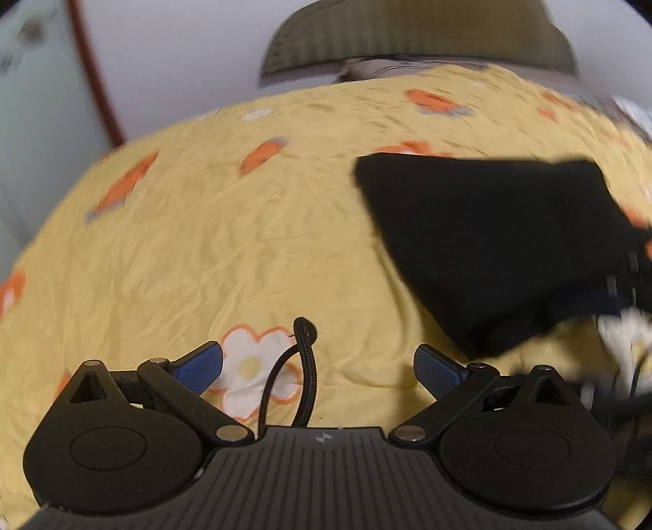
The spot at (x=118, y=208) is at a depth of 35.2 centimetres.
The segment joining the spot at (x=118, y=208) and the spot at (x=176, y=126) has a length of 38.1 centimetres.
Behind the spot at (x=148, y=319), at a greater camera distance, sits the spot at (x=140, y=160), by 27.6 centimetres.
From the lens, the spot at (x=194, y=121) is about 60.8 centimetres away.
Between the spot at (x=176, y=126) and the spot at (x=124, y=243), the one closer to the camera is the spot at (x=124, y=243).
In camera coordinates, the spot at (x=327, y=43) has a depth of 104.9 centimetres.
